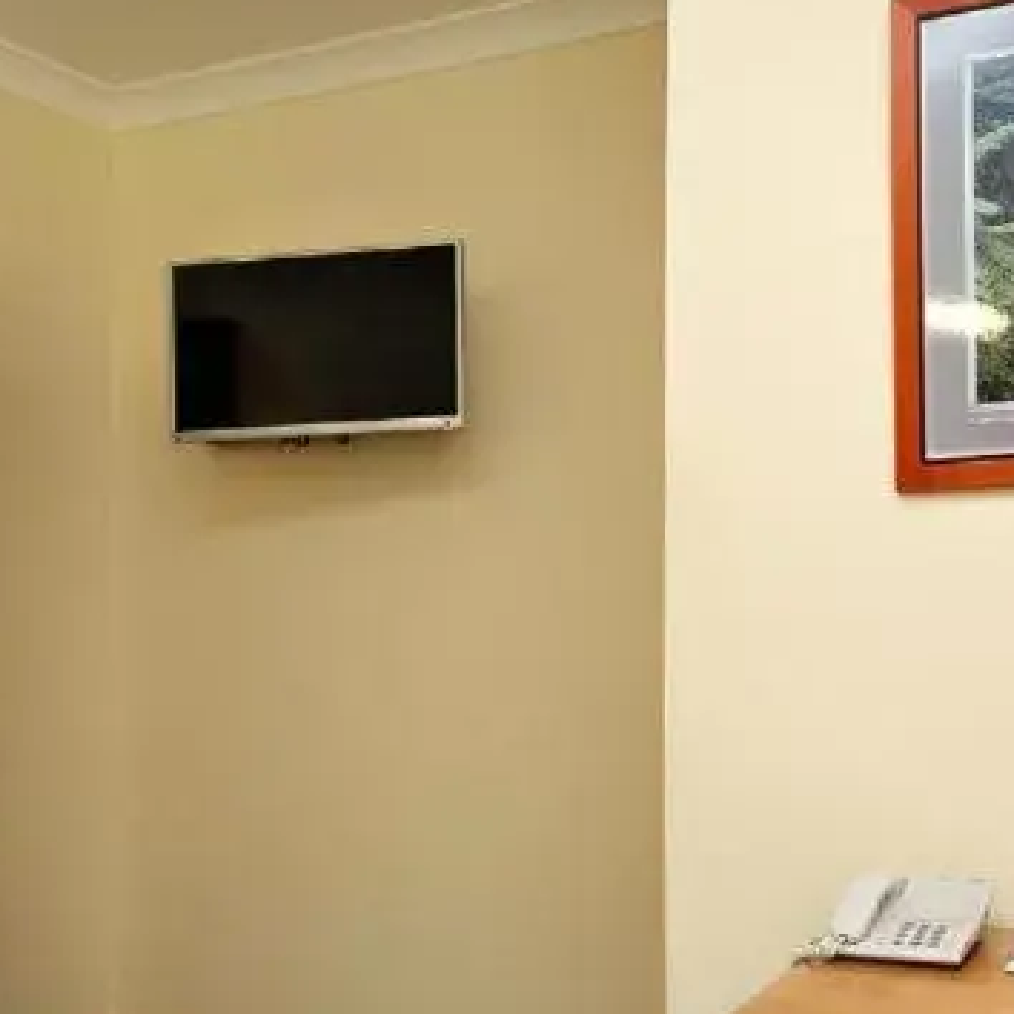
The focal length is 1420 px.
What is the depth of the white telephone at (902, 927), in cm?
186.1
